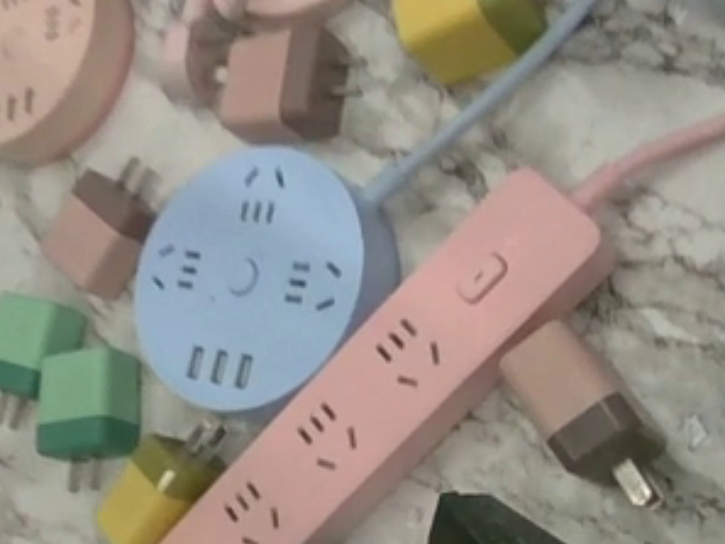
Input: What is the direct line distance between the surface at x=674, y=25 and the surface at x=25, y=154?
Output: About 30.4 cm
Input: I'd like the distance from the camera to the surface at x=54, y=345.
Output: About 47.0 cm
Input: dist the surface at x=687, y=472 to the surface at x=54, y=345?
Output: About 27.4 cm
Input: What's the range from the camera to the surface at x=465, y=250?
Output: About 37.8 cm
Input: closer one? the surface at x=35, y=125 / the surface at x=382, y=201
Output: The surface at x=382, y=201
